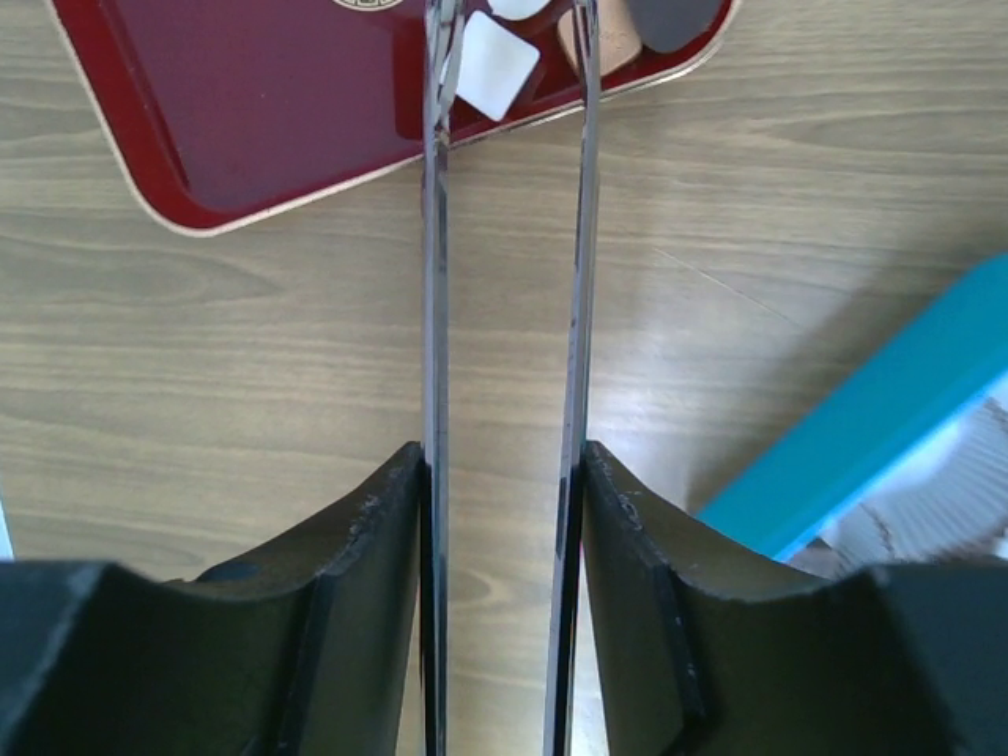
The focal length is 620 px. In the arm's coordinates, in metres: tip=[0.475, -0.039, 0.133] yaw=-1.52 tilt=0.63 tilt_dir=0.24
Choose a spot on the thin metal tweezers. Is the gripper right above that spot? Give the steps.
Thin metal tweezers: pixel (575, 484)
Where the gripper would land: (542, 351)
Offset right in the picture ≈ 0.019 m
Offset up in the picture ≈ -0.003 m
Picture right, in the arm's axes = (cos(yaw), sin(yaw)) = (cos(-1.52), sin(-1.52)) = (0.051, -0.999)
Picture up, in the arm's axes = (-sin(yaw), cos(yaw)) = (0.999, 0.051)
Move = offset right × picture right + offset up × picture up = 0.019 × (0.051, -0.999) + (-0.003) × (0.999, 0.051) = (-0.002, -0.019) m
New position = tip + move = (0.475, -0.039) + (-0.002, -0.019) = (0.473, -0.058) m
Distance to move = √((-0.002)² + (-0.019)²) = 0.019 m
Lined up (within 0.02 m)? 0.019 < 0.02, so yes
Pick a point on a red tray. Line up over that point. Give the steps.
Red tray: pixel (246, 109)
Where the gripper would land: (542, 351)
Offset right in the picture ≈ -0.121 m
Offset up in the picture ≈ 0.099 m
Picture right, in the arm's axes = (cos(yaw), sin(yaw)) = (cos(-1.52), sin(-1.52)) = (0.051, -0.999)
Picture up, in the arm's axes = (-sin(yaw), cos(yaw)) = (0.999, 0.051)
Move = offset right × picture right + offset up × picture up = -0.121 × (0.051, -0.999) + 0.099 × (0.999, 0.051) = (0.093, 0.126) m
New position = tip + move = (0.475, -0.039) + (0.093, 0.126) = (0.568, 0.087) m
Distance to move = √(0.093² + 0.126²) = 0.157 m
Lined up already (within 0.02 m)? 0.157 ≥ 0.02, so no
